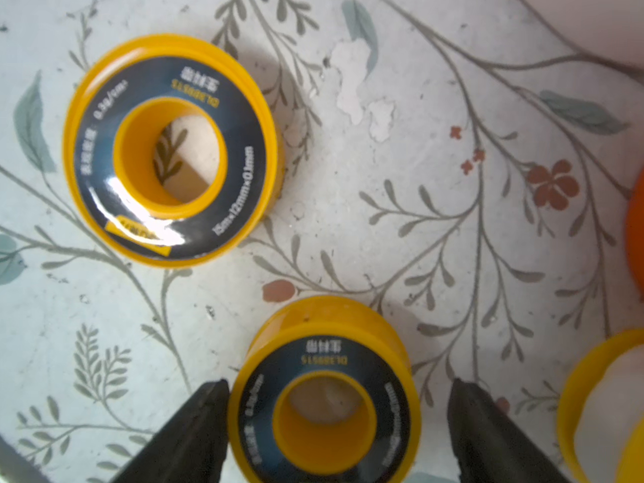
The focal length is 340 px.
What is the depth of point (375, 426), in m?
0.092
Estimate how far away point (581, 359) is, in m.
0.111
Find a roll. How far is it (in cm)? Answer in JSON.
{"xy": [323, 401], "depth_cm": 11.1}
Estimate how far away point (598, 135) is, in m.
0.104
